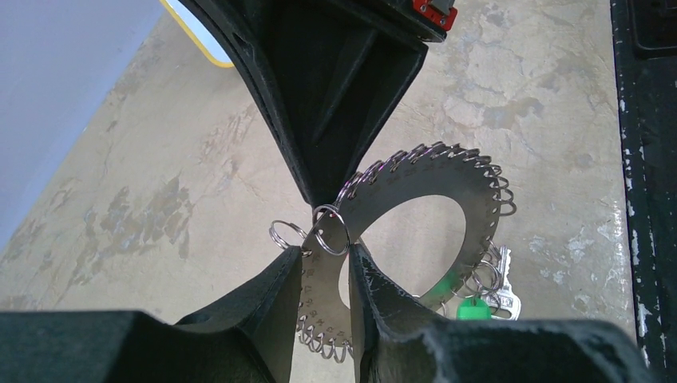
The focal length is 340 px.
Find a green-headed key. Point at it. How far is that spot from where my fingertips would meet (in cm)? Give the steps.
Where the fingertips would meet: at (325, 252), depth: about 14.8 cm
Green-headed key: at (476, 307), depth: about 22.3 cm
Forward = object depth - fingertip depth = 22.3 - 14.8 = 7.5 cm
Right of the fingertips: about 9.4 cm
Down from the fingertips: about 4.9 cm
Total distance = sqrt(forward^2 + right^2 + down^2) = sqrt(7.5^2 + 9.4^2 + 4.9^2) = 13.0 cm
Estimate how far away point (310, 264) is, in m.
0.155
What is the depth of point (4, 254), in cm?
46.4
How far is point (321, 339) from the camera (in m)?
0.181
